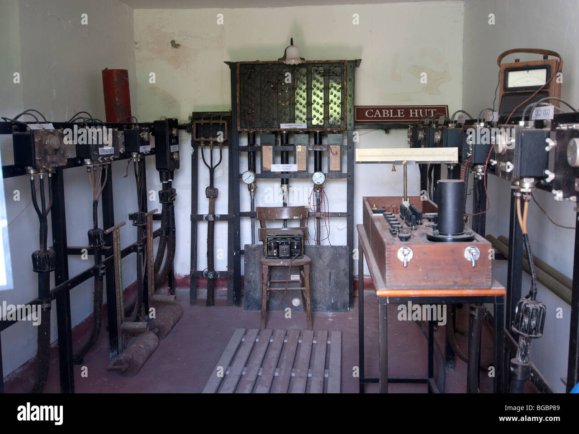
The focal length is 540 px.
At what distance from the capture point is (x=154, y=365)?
349 centimetres

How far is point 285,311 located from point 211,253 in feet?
2.71

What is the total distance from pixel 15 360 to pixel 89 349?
0.51m

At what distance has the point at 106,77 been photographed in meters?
3.78

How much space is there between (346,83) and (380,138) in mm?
683

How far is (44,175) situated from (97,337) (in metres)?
1.18

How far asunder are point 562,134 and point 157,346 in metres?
2.96

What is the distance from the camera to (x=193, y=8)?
467cm

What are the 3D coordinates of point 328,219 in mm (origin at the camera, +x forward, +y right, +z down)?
(4821, 350, 26)

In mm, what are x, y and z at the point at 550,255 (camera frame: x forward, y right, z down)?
(2875, 1390, 204)

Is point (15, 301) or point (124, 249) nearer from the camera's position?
point (15, 301)

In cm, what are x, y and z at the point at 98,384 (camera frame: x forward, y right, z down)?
(322, -114, 100)

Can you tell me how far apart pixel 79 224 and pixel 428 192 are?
2642 millimetres

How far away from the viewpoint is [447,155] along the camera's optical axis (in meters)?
2.24

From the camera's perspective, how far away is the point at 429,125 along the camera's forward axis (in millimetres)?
3769

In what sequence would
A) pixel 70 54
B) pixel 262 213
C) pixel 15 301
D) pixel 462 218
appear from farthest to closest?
1. pixel 262 213
2. pixel 70 54
3. pixel 15 301
4. pixel 462 218

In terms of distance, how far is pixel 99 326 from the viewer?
338 cm

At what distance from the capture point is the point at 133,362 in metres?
3.34

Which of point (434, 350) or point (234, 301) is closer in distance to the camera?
point (434, 350)

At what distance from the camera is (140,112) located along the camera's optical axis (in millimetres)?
4826

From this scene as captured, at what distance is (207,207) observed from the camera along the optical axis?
491cm

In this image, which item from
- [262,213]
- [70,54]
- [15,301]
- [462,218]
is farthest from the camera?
[262,213]

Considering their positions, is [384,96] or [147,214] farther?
[384,96]
